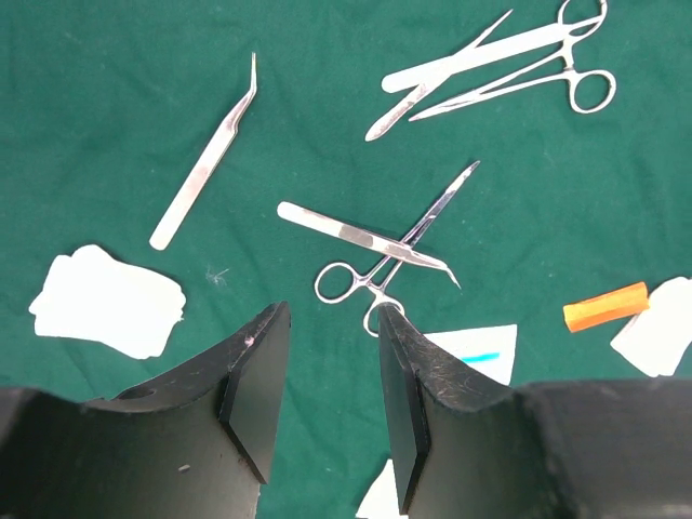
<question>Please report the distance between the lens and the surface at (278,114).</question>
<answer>approx. 22.8 cm</answer>
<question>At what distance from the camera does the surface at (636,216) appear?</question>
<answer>approx. 27.8 cm</answer>
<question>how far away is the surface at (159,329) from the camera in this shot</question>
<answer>approx. 25.4 cm</answer>
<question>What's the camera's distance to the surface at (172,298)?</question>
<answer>approx. 25.0 cm</answer>
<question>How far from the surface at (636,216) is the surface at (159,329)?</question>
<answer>approx. 31.4 cm</answer>
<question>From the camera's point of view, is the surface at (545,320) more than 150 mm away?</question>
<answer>yes</answer>
